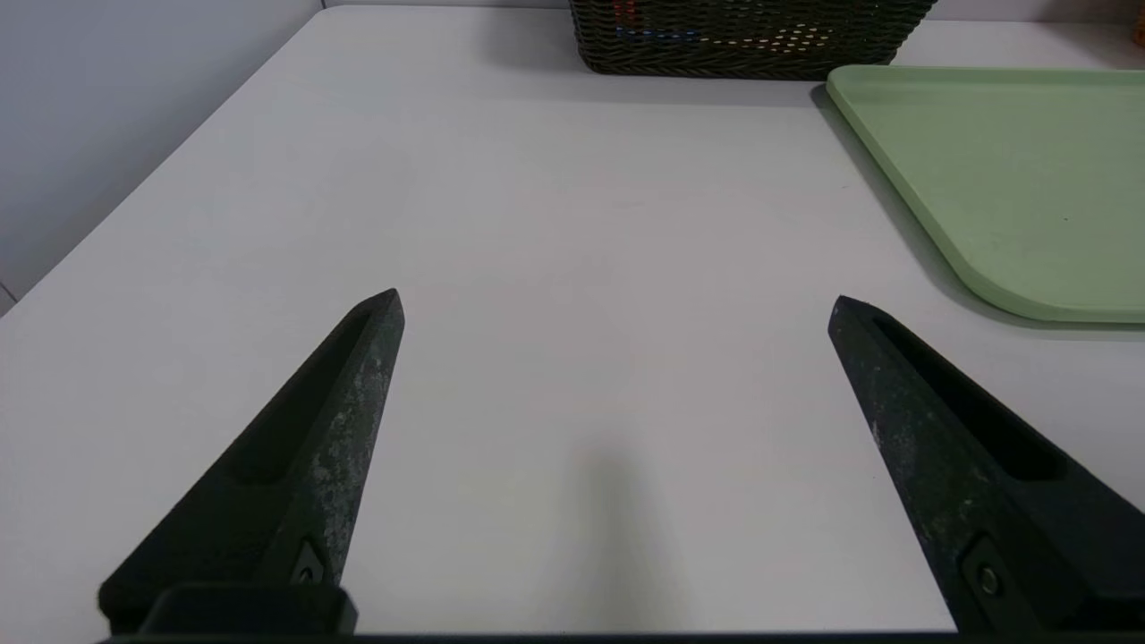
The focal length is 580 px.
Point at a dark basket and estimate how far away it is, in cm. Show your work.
Position in the image: (752, 40)
Edges: (576, 40), (904, 40)
Apparent span = 904 - 576 = 328 px
Physical span ≈ 23.7 cm
Depth = focal length * physical span / apparent span = 580 * 23.7 / 328 = 41.9 cm
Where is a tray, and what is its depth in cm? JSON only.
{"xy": [1012, 170], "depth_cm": 34.2}
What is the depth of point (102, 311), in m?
0.247
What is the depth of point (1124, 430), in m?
0.212
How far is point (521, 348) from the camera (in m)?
0.236
